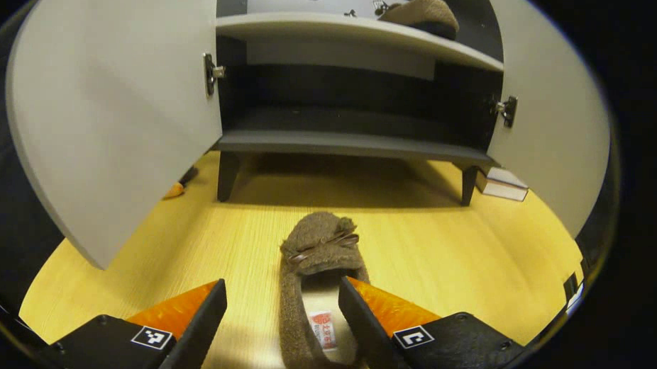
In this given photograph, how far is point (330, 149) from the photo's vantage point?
287 millimetres

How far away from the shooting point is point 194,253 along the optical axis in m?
0.24

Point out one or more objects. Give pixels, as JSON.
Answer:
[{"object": "brown fuzzy slipper", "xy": [318, 298]}]

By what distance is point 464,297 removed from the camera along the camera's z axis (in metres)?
0.21

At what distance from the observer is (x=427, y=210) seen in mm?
366

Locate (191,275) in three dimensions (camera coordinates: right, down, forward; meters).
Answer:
(-0.152, 0.122, 0.206)

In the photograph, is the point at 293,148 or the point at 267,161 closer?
the point at 293,148

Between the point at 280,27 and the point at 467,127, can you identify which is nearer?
the point at 280,27

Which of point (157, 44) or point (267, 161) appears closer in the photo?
point (157, 44)

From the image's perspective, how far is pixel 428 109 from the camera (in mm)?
549

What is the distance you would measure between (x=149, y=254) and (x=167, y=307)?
201 millimetres

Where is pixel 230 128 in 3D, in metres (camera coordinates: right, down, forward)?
(-0.148, -0.100, 0.317)

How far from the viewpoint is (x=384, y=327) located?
85mm

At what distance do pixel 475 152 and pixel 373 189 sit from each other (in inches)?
8.09

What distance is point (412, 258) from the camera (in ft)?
0.88

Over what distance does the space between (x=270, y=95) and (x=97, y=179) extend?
1.591 feet

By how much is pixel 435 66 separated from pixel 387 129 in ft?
1.06

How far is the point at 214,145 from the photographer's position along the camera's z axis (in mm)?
266
